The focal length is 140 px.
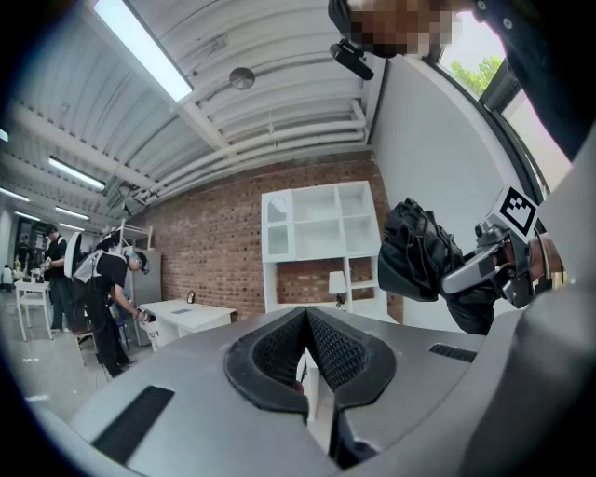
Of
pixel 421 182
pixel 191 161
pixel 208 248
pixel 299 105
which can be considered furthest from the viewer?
pixel 191 161

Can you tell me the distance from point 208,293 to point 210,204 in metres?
1.217

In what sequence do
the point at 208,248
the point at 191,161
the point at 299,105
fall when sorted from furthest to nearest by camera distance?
the point at 191,161 → the point at 208,248 → the point at 299,105

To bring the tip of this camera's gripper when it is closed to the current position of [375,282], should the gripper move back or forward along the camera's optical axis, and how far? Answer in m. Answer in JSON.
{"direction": "forward", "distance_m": 0.998}

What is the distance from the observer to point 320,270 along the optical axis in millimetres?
1386

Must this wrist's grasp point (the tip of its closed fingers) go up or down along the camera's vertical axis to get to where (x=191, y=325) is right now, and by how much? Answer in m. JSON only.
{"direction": "down", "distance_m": 0.693}

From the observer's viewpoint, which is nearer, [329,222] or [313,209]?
[329,222]

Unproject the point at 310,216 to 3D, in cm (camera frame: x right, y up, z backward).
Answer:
(9.7, 20.2, -142.0)

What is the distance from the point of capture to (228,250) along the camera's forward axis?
160.4 centimetres

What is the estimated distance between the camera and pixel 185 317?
1.024 meters

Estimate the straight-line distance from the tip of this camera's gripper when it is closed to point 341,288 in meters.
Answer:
1.090

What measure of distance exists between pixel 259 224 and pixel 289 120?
1.338 meters

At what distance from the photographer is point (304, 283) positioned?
1.387 metres

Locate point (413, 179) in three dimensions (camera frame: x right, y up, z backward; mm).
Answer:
(907, 463, -914)

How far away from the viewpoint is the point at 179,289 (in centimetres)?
164.2

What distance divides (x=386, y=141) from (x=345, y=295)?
63.83 inches

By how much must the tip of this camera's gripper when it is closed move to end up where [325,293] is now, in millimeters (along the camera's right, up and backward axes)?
(236, -524, -1224)

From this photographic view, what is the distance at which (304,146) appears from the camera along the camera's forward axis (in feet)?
4.916

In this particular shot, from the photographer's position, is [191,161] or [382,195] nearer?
[382,195]

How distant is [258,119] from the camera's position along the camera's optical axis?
55.04 inches

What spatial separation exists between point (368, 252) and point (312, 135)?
146.8cm

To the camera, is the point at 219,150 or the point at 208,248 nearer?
the point at 219,150

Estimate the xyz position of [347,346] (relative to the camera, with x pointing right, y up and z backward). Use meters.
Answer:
(0.025, -0.058, -0.061)

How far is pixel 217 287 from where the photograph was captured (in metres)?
1.541

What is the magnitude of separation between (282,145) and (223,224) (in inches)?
47.84

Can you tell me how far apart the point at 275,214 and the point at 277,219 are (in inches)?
2.11

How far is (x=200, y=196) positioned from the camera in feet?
6.108
